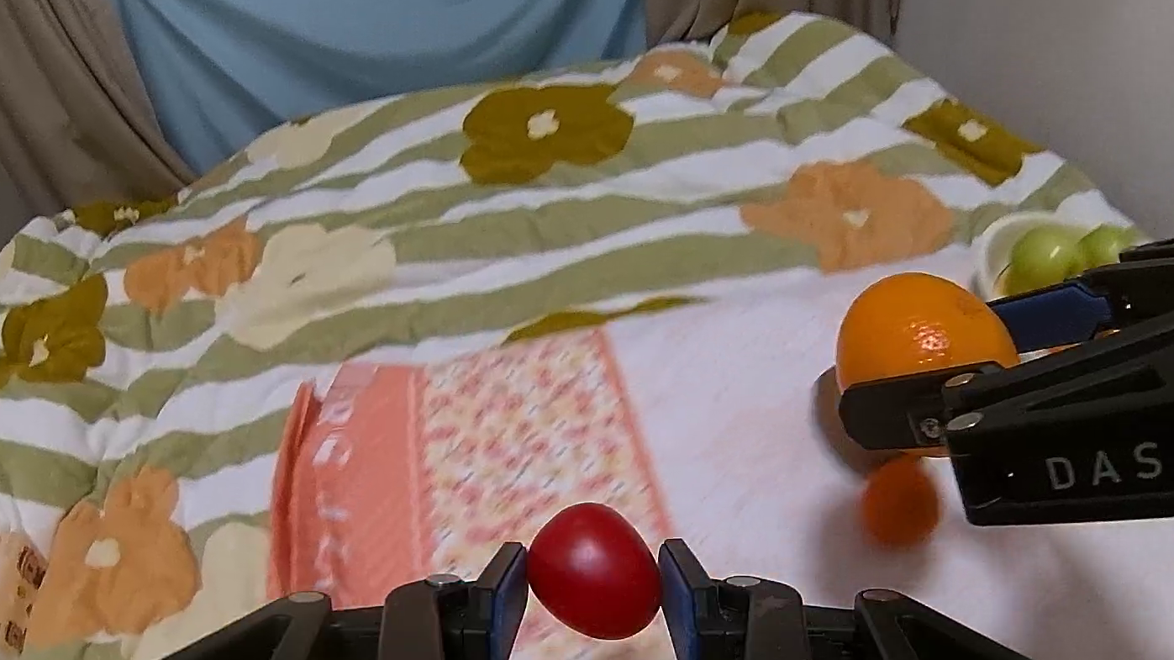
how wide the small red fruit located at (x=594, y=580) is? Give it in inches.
1.4 inches.
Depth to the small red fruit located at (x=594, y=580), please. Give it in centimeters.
13.9 centimeters.
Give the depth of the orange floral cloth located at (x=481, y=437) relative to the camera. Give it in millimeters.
319 millimeters.
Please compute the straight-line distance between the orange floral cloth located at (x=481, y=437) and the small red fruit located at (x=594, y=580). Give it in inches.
7.5 inches.
